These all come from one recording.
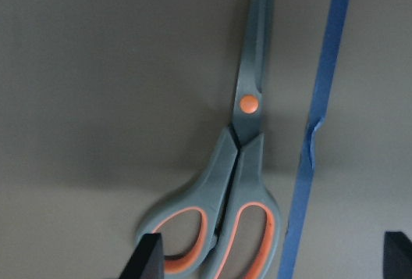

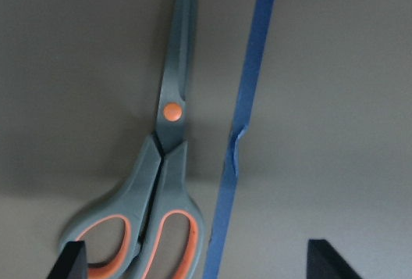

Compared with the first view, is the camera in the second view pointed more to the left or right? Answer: right
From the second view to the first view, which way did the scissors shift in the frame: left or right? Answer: right
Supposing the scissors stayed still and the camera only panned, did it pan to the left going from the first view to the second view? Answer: no
